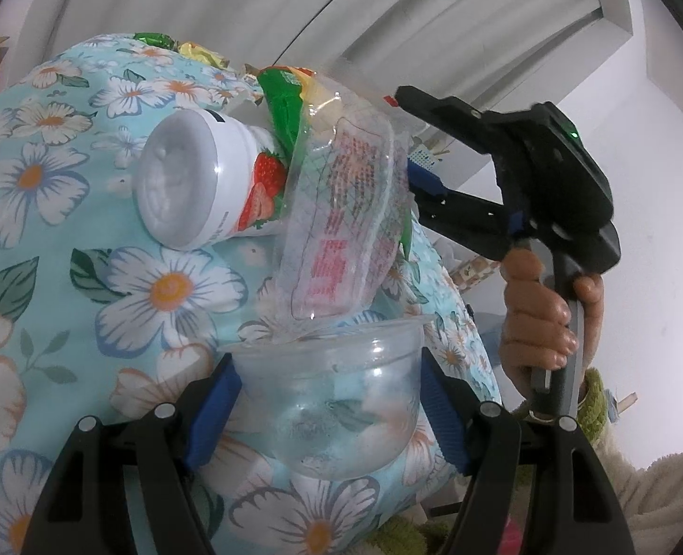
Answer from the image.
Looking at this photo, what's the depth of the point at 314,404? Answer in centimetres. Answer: 9.7 centimetres
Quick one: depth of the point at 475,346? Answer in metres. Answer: 0.336 metres
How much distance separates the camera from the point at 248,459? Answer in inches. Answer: 3.7 inches
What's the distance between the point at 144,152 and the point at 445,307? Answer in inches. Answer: 13.0 inches
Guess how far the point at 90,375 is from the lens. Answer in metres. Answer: 0.070 metres
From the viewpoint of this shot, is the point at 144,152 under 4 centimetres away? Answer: no
